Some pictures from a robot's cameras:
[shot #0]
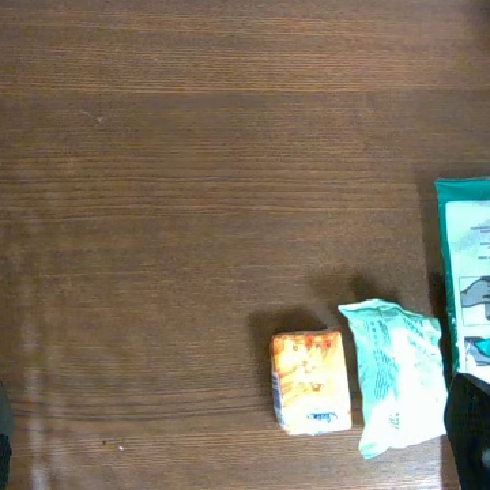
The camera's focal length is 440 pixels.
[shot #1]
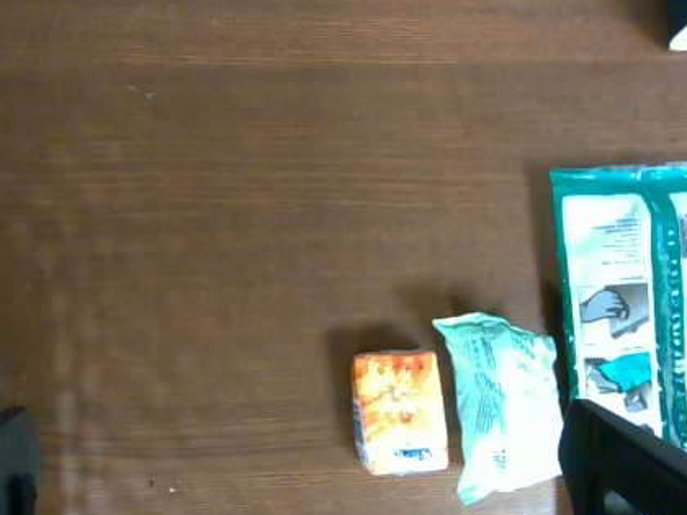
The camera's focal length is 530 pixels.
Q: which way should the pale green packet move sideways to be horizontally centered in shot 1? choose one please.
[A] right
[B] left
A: [B]
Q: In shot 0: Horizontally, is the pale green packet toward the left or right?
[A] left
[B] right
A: [B]
